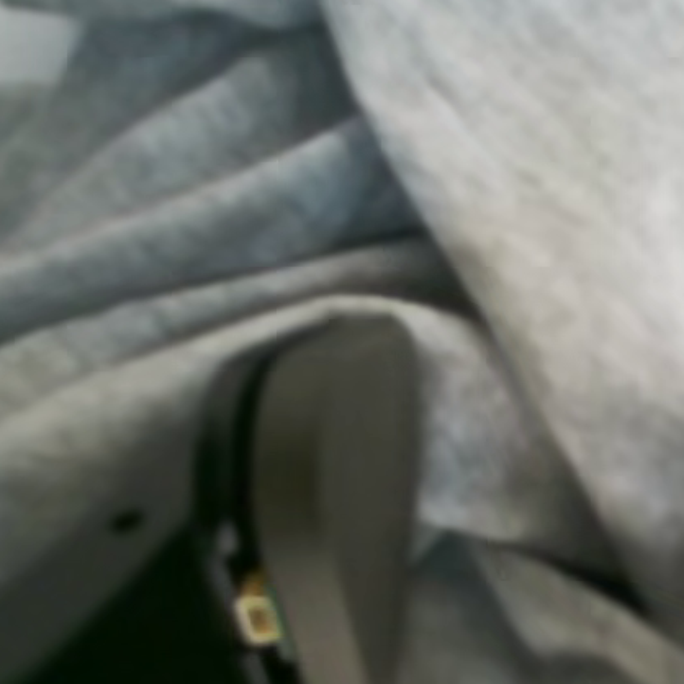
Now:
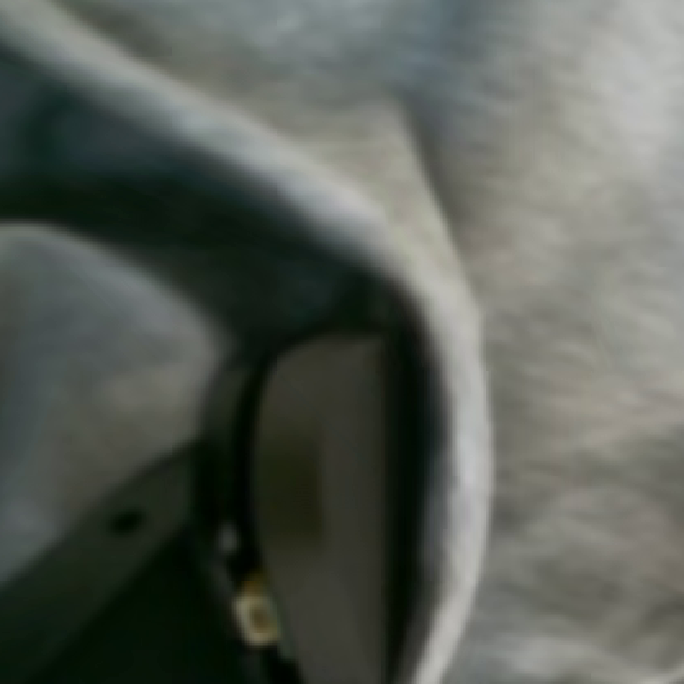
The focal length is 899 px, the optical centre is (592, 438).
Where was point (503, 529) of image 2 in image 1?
out of view
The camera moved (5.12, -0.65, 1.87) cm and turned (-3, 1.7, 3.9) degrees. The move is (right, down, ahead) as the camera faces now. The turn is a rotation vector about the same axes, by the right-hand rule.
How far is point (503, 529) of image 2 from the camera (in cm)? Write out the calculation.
Same point in image 1: out of view, so can't triangulate
Depth by eye ~ 11.2 cm
